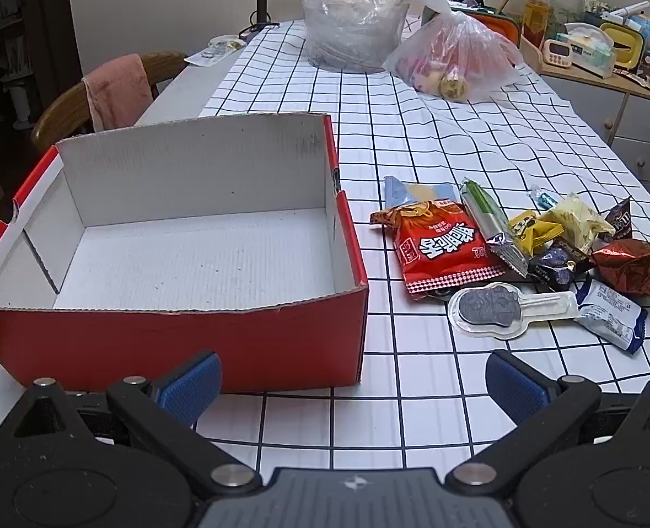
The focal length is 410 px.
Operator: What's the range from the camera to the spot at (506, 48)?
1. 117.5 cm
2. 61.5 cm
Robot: 2
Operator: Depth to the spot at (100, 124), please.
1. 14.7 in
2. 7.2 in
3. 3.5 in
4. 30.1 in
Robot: 4
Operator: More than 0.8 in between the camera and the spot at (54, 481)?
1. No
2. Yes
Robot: 2
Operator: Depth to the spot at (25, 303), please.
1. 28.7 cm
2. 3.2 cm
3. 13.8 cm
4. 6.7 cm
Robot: 1
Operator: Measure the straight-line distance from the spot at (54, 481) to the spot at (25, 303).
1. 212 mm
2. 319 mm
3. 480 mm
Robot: 2
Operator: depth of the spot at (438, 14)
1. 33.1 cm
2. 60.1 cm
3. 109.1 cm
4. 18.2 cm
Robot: 2
